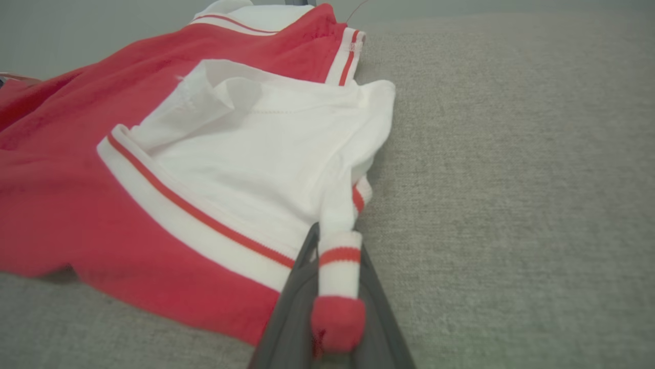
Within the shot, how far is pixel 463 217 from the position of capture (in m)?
0.094

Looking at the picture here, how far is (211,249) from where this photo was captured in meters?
0.094

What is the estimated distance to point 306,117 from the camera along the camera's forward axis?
0.422 ft

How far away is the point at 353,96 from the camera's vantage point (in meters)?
0.135

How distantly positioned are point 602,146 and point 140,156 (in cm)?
20.8

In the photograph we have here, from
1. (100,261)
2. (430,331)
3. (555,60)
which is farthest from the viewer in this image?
(555,60)

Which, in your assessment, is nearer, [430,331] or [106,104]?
[430,331]

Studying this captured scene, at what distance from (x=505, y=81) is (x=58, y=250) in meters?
0.235

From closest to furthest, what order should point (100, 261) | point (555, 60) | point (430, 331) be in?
point (430, 331)
point (100, 261)
point (555, 60)

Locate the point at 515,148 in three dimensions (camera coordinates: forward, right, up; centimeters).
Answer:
(11.0, 8.3, 2.5)

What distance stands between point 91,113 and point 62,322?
5.32 inches

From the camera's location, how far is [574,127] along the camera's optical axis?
0.372 ft

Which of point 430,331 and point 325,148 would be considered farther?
point 325,148

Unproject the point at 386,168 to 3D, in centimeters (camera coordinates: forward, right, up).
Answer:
(11.2, 2.6, 1.6)

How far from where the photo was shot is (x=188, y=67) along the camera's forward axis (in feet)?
0.604

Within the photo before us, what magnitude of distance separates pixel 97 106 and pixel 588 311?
26.7cm

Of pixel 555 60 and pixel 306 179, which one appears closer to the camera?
pixel 306 179

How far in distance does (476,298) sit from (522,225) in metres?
0.034

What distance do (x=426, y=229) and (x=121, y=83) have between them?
223 mm

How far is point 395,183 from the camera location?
0.107 metres

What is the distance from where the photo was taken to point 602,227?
0.084 m

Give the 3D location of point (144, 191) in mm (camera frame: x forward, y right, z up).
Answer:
(108, -80, 6)

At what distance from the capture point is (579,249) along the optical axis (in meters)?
0.081
